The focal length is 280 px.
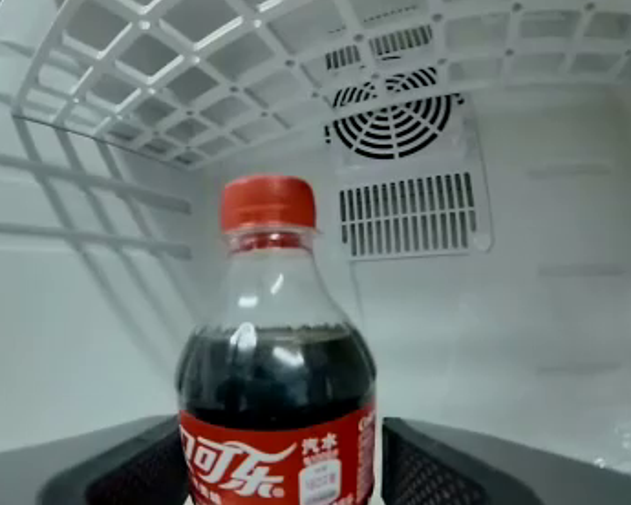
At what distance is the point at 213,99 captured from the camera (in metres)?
0.147

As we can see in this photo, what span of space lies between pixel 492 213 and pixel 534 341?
0.263 feet

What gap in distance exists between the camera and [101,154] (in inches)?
6.20

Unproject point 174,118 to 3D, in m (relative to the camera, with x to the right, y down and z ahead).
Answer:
(-0.088, -0.089, 0.158)

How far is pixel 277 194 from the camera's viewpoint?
0.071 metres

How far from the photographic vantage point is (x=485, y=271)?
0.155m

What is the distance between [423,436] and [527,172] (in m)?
0.164

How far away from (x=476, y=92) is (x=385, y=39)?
0.079 metres

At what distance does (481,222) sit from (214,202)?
0.205 meters

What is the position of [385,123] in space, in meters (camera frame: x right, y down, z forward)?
(0.046, -0.085, 0.175)

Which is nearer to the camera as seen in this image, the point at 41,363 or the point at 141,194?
the point at 41,363

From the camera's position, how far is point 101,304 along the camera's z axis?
147 mm

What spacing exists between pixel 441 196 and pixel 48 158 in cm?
24.6

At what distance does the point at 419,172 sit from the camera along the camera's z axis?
0.172 meters

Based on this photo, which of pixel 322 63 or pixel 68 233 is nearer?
pixel 68 233

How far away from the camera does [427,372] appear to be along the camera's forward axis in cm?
16.3

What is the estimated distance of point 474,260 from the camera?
0.517 ft

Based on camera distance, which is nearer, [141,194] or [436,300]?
[436,300]

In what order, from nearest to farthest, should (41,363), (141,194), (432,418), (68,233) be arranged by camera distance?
(41,363)
(68,233)
(432,418)
(141,194)

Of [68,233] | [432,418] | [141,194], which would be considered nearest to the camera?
[68,233]

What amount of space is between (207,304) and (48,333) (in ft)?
0.425

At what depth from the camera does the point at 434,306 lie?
165 mm

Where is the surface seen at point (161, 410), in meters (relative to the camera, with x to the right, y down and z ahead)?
(-0.116, 0.119, 0.169)
